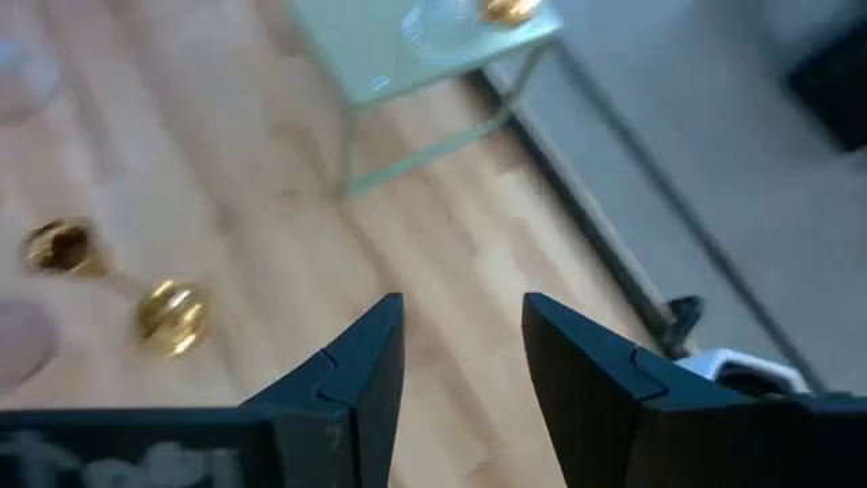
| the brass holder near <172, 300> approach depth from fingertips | 259 mm |
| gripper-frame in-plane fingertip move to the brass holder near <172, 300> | Left by 247 mm / down by 135 mm |
